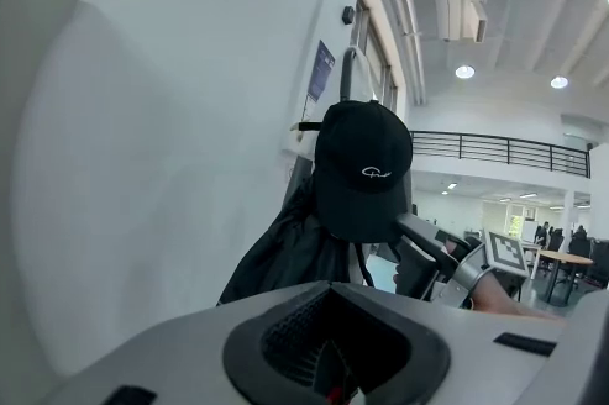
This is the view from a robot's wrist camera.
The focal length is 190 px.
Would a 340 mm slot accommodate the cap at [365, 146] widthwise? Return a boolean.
True

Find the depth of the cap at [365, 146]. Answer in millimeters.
280 mm.

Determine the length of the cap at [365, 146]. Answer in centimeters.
22.7 cm.

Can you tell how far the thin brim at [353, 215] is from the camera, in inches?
11.5 in.

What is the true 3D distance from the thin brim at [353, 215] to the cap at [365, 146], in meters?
0.110 m.

